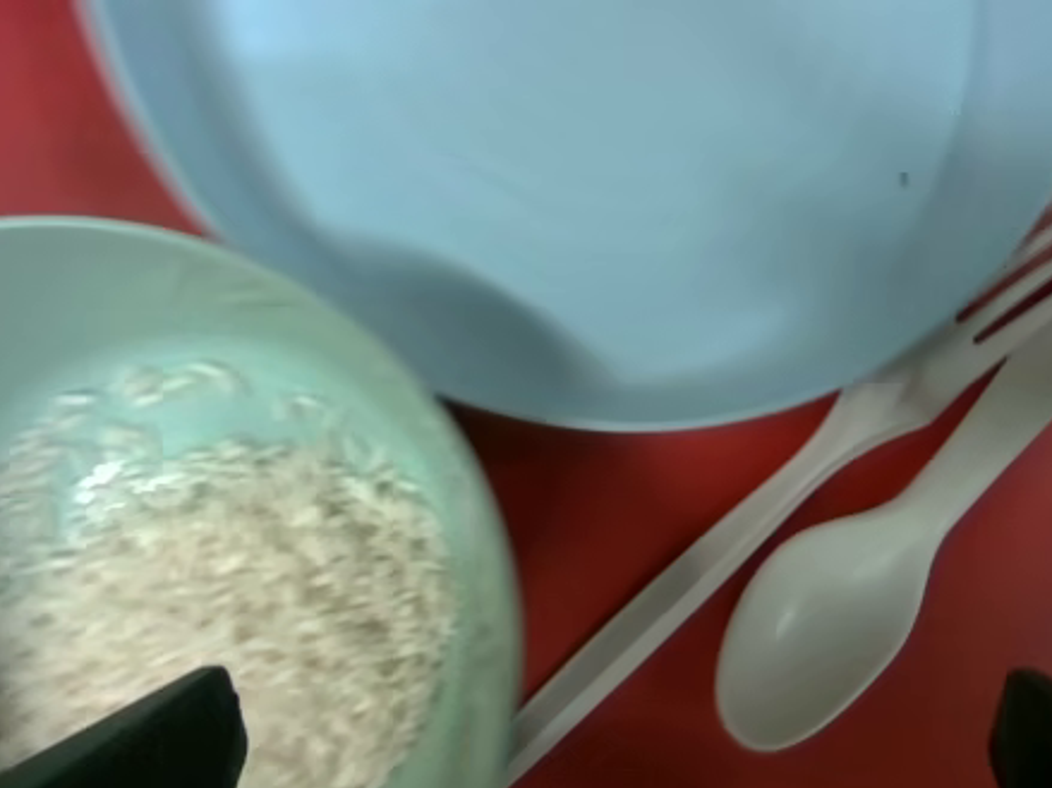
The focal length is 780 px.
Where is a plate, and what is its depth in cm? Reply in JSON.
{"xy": [648, 204], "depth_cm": 15.5}
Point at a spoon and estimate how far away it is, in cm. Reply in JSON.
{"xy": [823, 621], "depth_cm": 15.6}
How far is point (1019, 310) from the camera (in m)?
0.161
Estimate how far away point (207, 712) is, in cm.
8.8
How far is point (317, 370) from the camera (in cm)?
14.0
